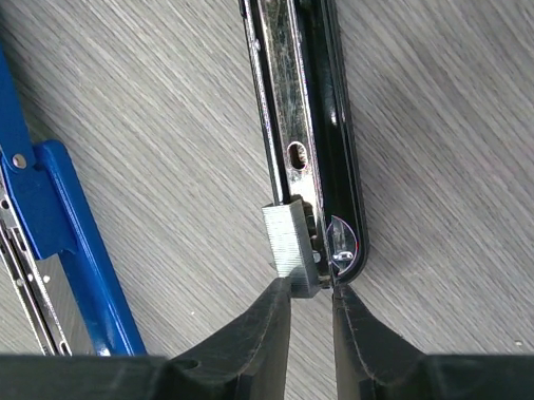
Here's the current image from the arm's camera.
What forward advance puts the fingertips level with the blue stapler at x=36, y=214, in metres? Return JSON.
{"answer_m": 0.037}
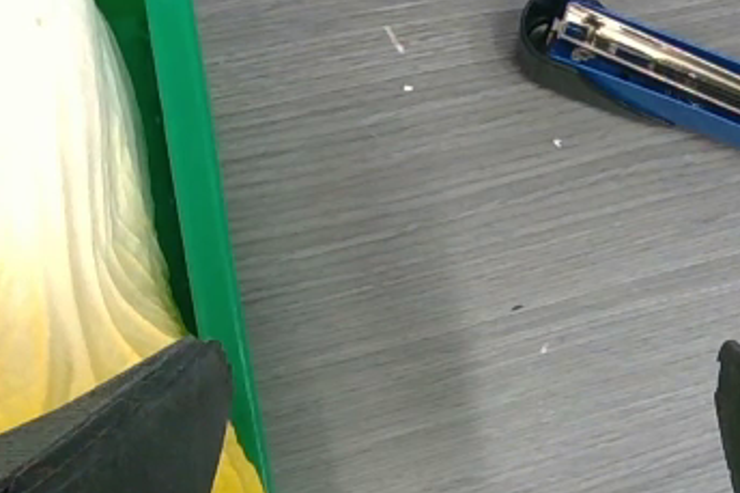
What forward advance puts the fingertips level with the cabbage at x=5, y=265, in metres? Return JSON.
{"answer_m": 0.041}
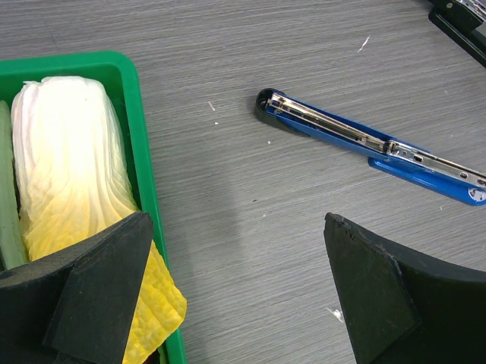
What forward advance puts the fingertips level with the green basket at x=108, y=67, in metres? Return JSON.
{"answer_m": 0.128}
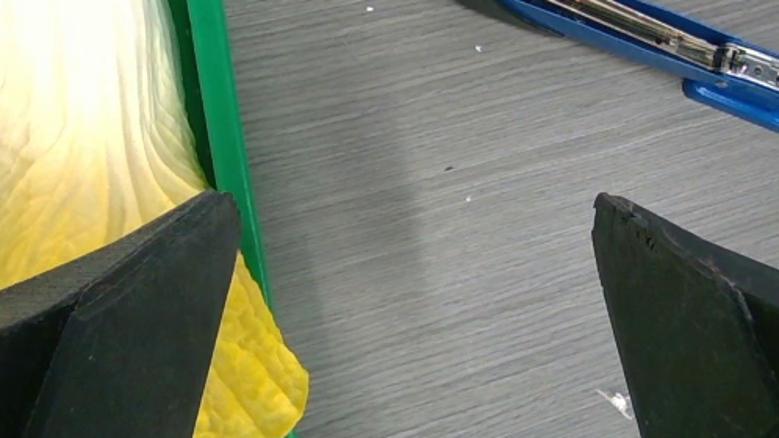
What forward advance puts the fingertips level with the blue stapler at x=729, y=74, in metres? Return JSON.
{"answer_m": 0.128}
